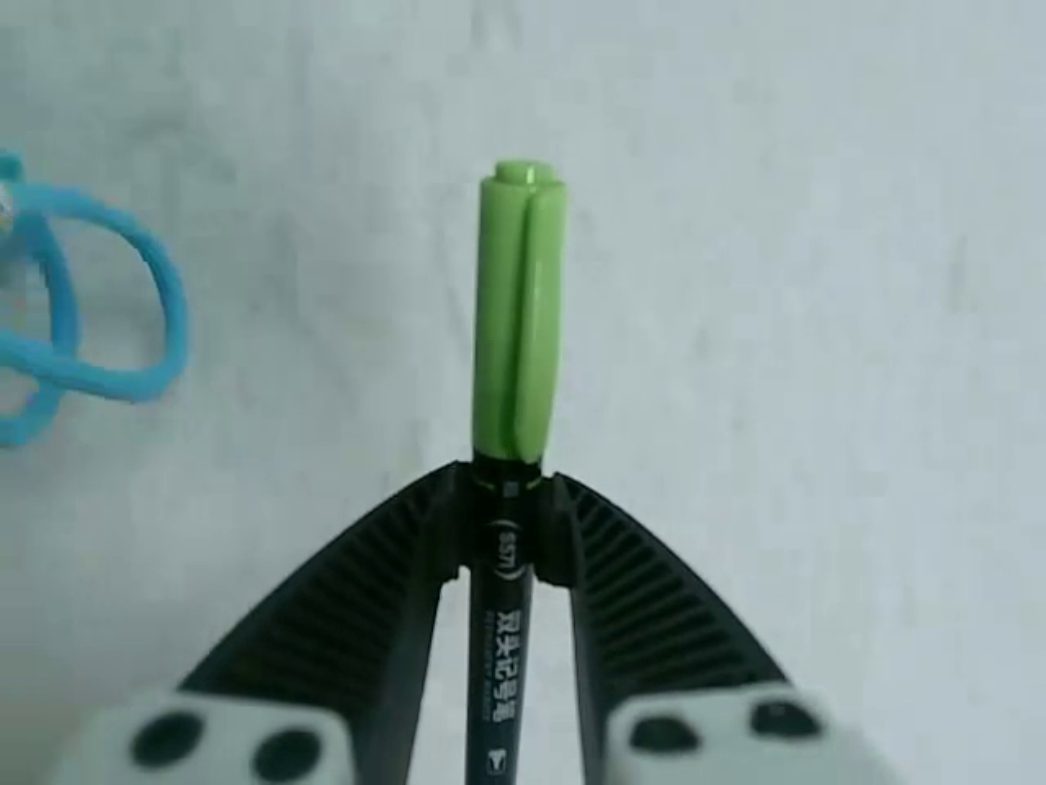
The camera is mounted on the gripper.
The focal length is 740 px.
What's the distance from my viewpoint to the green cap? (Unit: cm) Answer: 11.2
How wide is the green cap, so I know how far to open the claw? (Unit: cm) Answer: 1.3
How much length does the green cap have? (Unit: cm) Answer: 4.9
